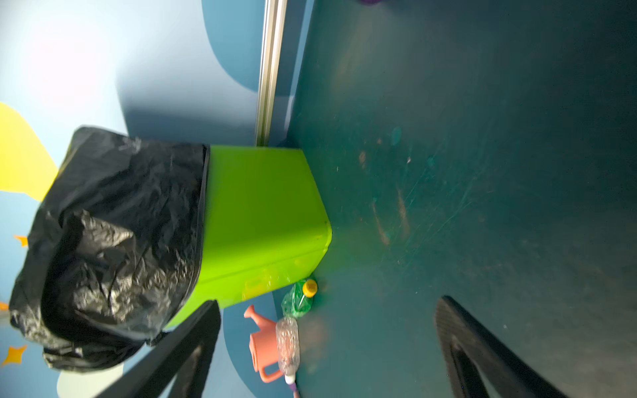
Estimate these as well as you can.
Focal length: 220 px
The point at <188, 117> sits 0.48 metres from the camera.
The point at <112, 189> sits 0.29 metres from the camera.
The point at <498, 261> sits 0.17 metres from the camera.
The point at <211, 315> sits 0.10 metres from the camera.
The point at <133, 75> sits 0.40 metres from the camera.
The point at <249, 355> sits 0.82 metres from the camera.
